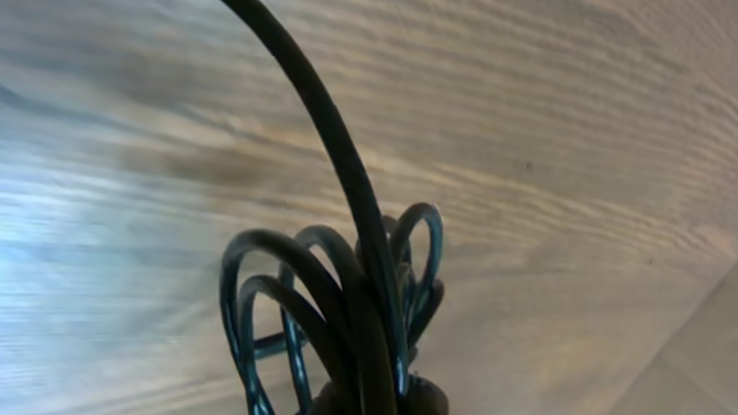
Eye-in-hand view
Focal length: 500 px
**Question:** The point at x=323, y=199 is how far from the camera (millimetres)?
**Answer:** about 267 millimetres

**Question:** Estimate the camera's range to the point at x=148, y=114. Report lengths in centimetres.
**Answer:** about 20 centimetres

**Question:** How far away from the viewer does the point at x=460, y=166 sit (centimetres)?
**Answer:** about 31 centimetres

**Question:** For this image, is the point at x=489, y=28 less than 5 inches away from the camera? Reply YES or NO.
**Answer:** NO

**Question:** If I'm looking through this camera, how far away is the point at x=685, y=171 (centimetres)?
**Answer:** about 47 centimetres

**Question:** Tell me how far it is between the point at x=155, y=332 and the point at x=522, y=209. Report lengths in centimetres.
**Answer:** about 26 centimetres

